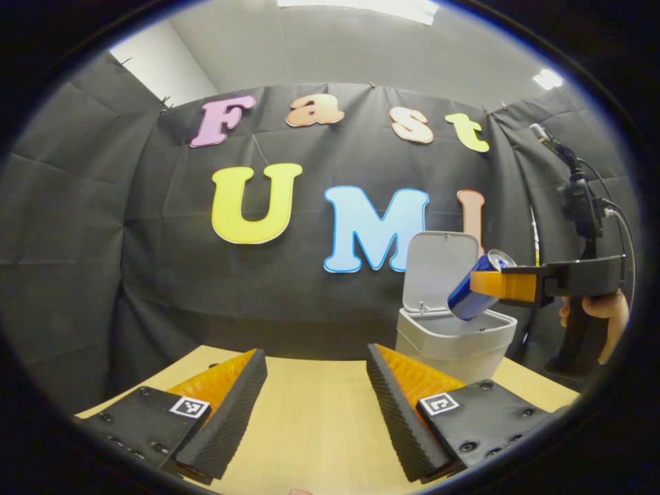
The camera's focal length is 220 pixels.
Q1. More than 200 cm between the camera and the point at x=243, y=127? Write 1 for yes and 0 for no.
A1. 0

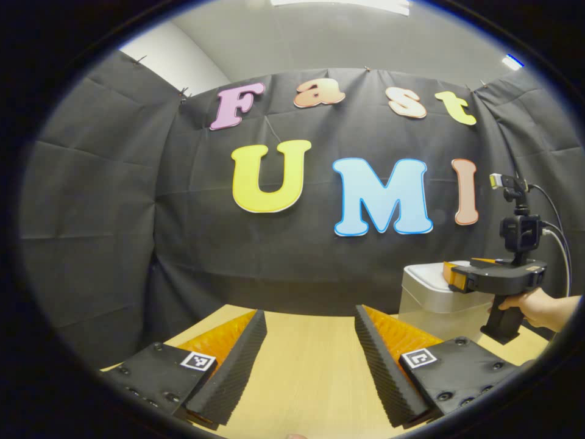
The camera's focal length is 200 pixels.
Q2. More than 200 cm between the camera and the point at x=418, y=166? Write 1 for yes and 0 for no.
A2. 0

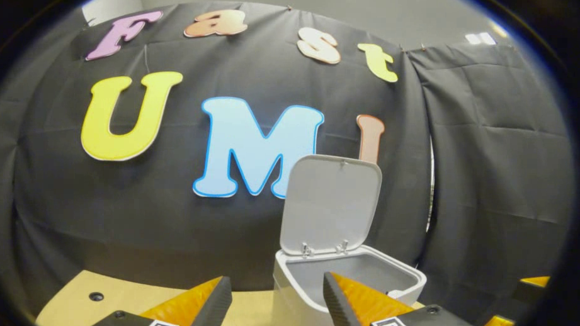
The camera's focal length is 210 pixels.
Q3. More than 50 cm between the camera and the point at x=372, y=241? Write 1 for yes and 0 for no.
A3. 1

